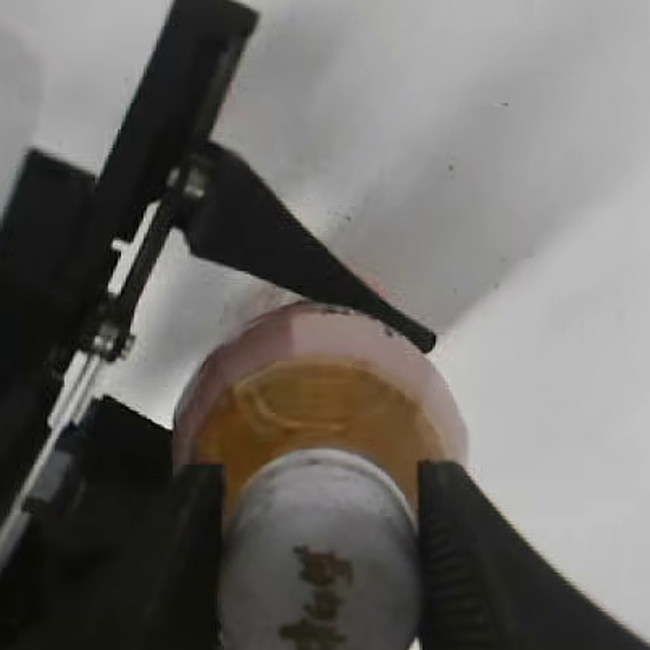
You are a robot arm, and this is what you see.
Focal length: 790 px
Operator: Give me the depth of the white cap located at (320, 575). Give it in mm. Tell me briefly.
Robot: The depth of the white cap located at (320, 575) is 106 millimetres.
